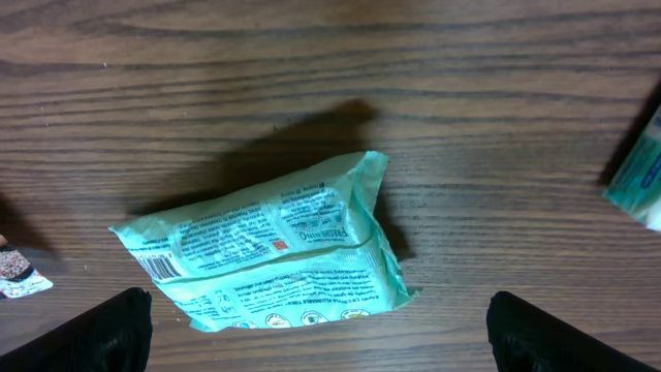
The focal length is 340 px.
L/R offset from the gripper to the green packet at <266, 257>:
left 2.5 centimeters
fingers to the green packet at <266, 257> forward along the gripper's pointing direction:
3.9 centimeters
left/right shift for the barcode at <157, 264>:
left 7.2 centimeters
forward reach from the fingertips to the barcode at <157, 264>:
4.2 centimeters
